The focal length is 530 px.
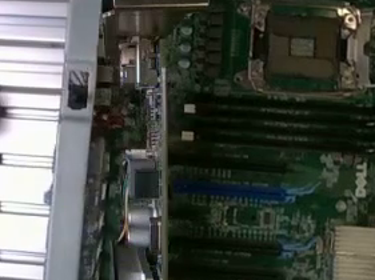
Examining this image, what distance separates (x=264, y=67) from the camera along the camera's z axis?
16.72 inches

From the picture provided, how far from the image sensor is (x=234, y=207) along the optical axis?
417 mm

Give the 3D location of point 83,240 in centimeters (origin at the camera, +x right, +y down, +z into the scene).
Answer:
(-5.1, 4.9, 25.5)

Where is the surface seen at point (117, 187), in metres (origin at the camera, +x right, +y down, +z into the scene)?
(-0.054, 0.036, 0.404)

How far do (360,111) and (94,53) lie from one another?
25.0 centimetres

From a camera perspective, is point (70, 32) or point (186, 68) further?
point (186, 68)

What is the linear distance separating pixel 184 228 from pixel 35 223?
0.390 feet

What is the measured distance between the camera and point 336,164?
0.428 m

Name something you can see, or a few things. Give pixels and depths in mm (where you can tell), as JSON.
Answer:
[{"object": "motherboard", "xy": [312, 135], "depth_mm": 427}, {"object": "gpu", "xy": [151, 163]}]

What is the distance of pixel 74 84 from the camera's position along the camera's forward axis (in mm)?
258

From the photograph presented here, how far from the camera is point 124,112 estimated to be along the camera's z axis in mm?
410

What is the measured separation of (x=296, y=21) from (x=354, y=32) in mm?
44

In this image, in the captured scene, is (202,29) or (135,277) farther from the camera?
(202,29)

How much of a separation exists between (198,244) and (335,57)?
18.1 cm

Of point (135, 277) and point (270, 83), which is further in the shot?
point (270, 83)

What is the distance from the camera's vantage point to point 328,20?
0.433 m

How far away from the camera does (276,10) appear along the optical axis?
42.9cm

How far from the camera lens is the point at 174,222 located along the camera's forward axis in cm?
41.1
